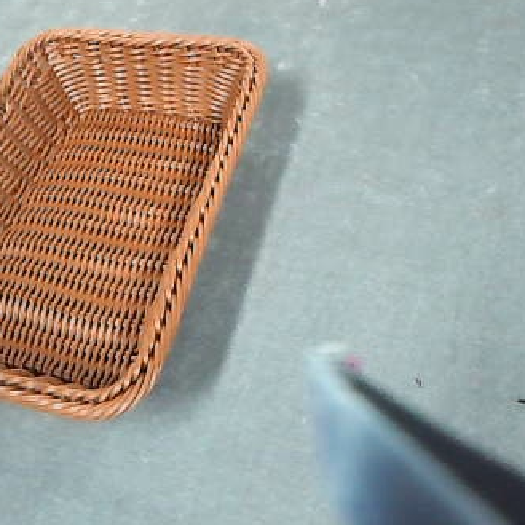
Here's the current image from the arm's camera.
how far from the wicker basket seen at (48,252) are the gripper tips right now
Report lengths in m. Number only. 0.36
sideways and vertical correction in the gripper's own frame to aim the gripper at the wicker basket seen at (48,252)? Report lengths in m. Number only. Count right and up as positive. -0.08, -0.12
